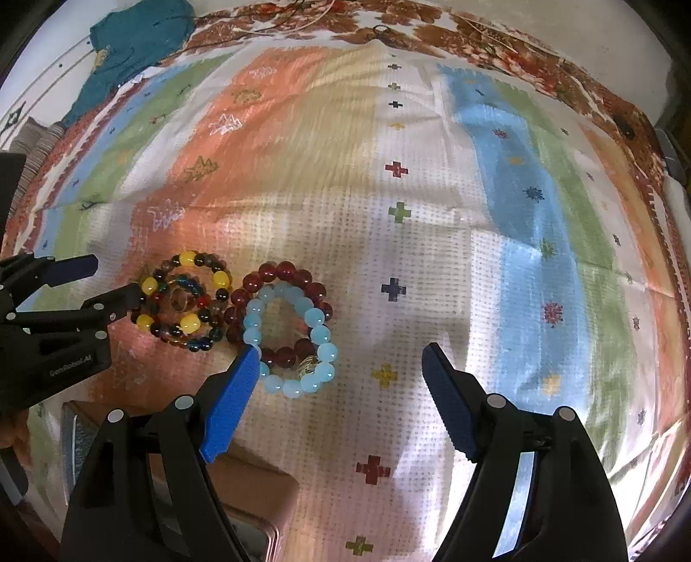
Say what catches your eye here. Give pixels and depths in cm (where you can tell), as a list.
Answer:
- box (241, 489)
- striped cloth (431, 242): 17.7 cm

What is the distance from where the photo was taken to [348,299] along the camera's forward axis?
0.559ft

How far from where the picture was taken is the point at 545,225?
0.192 meters

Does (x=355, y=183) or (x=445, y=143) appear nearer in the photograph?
(x=355, y=183)

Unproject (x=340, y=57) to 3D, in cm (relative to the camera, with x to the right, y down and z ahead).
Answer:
(-0.7, -35.1, 30.2)

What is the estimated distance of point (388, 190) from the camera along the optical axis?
194mm

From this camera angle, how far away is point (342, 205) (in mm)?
185

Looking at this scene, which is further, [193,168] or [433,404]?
[193,168]

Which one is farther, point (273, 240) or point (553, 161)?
point (553, 161)

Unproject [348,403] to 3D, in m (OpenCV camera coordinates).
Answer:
(0.002, 0.071, 0.145)

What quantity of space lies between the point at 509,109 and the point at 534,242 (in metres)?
0.264

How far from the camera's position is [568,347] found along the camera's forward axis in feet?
0.513

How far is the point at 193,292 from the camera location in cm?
17.0

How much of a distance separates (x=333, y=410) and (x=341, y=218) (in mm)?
128

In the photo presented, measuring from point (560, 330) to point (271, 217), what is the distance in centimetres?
24.6

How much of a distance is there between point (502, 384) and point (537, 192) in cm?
19.2

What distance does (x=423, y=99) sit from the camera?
0.263 metres

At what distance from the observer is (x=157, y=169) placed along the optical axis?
0.704 feet
